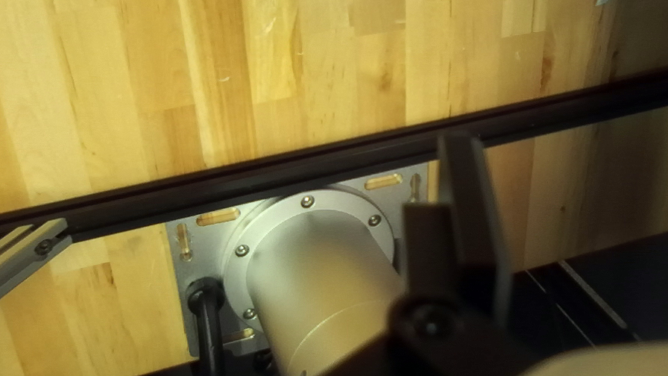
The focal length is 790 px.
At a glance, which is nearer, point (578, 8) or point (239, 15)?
point (239, 15)

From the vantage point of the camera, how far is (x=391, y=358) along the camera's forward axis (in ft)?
0.335

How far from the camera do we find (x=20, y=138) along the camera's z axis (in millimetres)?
467

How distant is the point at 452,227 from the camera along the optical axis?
115 mm

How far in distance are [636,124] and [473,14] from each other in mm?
186

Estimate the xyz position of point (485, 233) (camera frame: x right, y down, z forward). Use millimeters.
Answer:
(22, 6, 112)

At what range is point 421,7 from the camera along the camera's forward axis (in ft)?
1.667

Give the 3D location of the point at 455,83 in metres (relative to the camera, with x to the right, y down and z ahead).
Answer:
(0.085, -0.072, 0.545)

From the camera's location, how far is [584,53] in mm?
568

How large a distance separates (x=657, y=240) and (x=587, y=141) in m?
0.229

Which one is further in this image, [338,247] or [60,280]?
[60,280]

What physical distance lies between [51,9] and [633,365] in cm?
42.2

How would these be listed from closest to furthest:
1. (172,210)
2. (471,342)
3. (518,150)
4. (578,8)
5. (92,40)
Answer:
1. (471,342)
2. (92,40)
3. (172,210)
4. (578,8)
5. (518,150)

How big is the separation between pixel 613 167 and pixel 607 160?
0.034 feet

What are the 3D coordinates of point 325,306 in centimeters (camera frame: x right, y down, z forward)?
(-0.4, 6.6, 44.0)

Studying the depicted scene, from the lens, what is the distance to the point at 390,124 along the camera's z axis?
21.46 inches

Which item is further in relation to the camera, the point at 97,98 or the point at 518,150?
the point at 518,150

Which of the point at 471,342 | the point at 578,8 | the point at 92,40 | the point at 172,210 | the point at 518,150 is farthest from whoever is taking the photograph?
the point at 518,150

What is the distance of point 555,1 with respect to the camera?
53.7 cm

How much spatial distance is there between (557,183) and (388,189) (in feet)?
0.492

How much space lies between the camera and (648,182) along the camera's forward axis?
2.148ft

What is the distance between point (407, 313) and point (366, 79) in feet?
1.405

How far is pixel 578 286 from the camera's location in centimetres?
88.9
